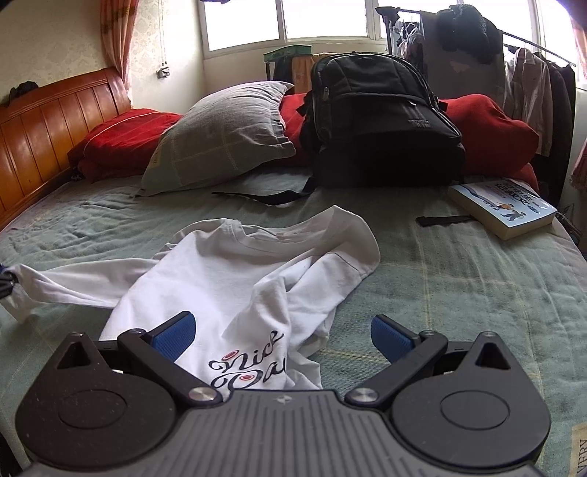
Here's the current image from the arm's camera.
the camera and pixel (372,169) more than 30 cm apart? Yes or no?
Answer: Yes
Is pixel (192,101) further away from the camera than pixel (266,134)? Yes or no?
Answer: Yes
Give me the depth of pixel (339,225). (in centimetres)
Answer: I'd estimate 34.0 cm.
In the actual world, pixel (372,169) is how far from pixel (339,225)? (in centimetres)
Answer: Roughly 22.2 cm.
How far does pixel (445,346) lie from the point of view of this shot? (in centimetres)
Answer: About 7.5 cm from the camera.
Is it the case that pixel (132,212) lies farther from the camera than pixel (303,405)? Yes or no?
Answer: Yes
